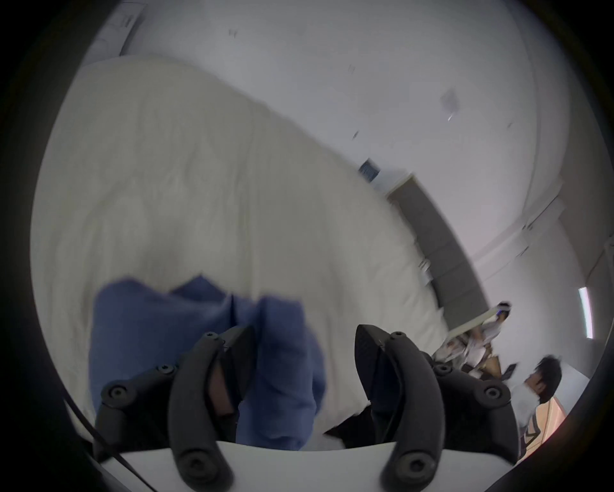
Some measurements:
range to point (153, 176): 17 cm
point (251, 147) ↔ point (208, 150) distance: 12 cm
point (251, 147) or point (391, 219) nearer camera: Point (251, 147)
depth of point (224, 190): 25 cm
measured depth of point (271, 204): 31 cm
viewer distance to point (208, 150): 26 cm
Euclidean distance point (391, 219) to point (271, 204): 92 cm
